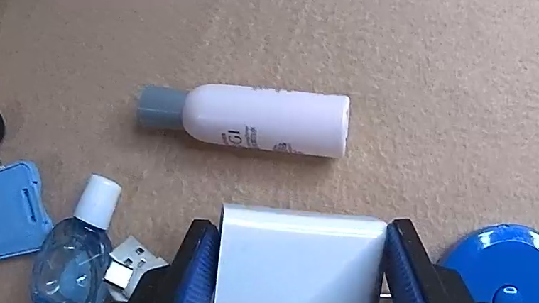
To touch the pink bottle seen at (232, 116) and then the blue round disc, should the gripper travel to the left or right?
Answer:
right
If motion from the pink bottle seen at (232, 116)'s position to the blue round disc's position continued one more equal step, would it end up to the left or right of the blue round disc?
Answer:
right
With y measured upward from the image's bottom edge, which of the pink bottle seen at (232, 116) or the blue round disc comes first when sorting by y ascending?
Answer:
the blue round disc
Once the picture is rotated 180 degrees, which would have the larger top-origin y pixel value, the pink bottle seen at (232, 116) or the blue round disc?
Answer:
the pink bottle
